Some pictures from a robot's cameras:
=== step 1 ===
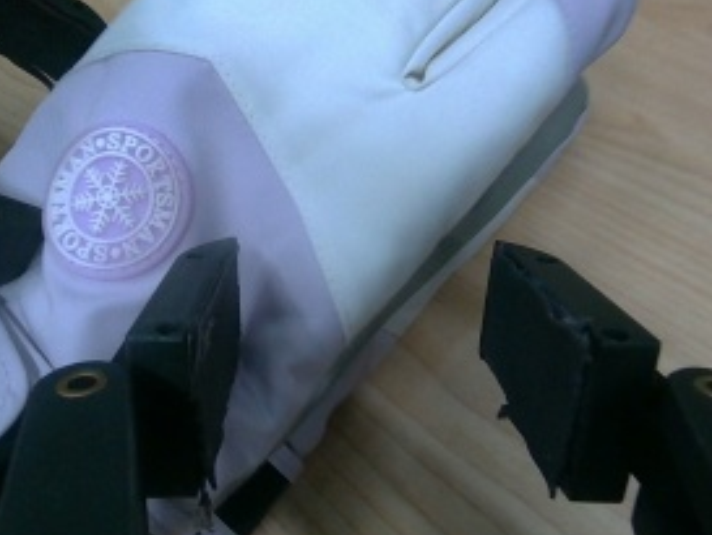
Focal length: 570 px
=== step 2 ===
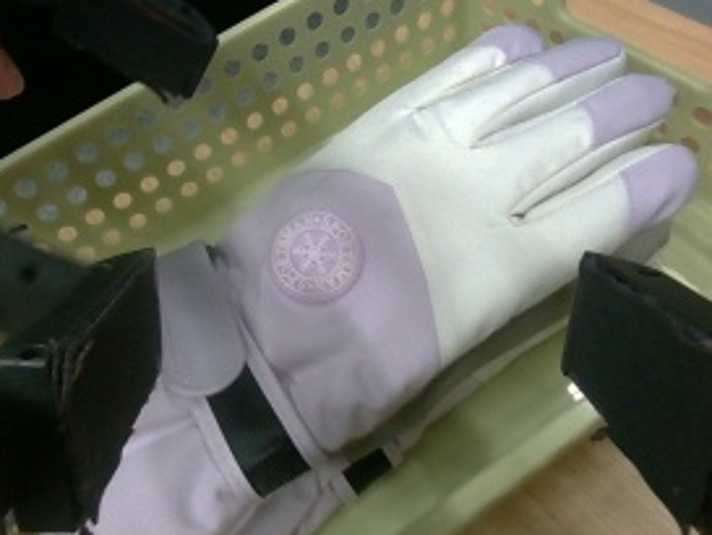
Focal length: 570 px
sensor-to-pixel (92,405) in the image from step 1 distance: 2.4 in
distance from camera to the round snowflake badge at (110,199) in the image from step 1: 3.8 in
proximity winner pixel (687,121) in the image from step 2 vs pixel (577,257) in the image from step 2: Pixel (577,257) in the image from step 2
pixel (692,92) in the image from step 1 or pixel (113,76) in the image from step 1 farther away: Pixel (692,92) in the image from step 1
